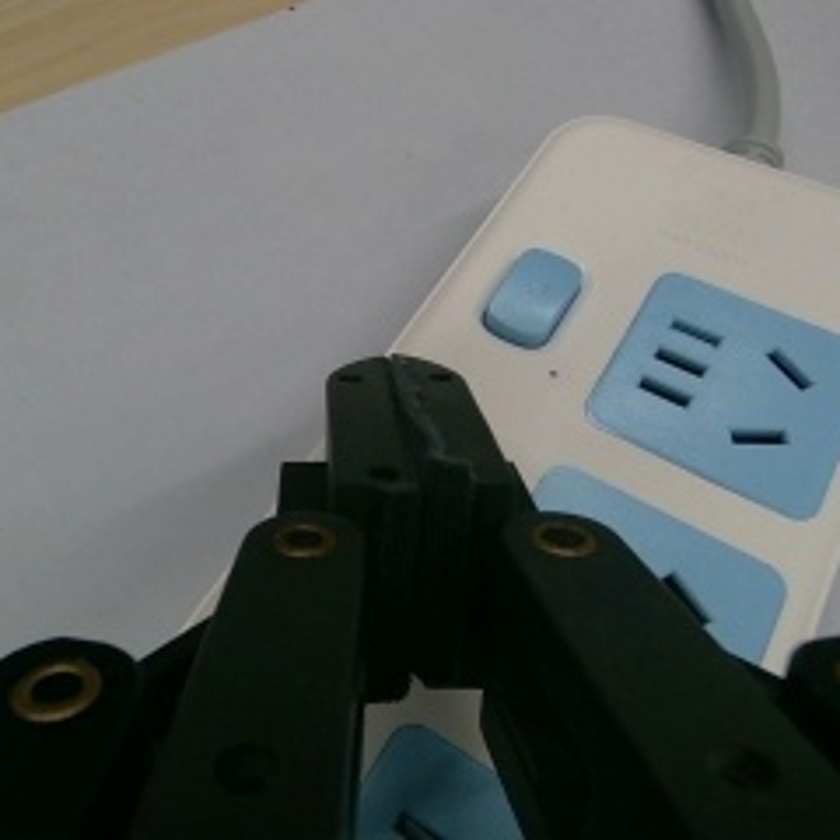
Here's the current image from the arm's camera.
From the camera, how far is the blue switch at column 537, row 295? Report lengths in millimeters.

It's roughly 122 mm from the lens.

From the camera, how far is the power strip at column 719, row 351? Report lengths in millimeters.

It's roughly 116 mm from the lens.

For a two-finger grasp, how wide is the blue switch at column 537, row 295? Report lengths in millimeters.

I'd estimate 12 mm.

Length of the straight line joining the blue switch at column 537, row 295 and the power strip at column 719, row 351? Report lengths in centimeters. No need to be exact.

Approximately 3 cm.

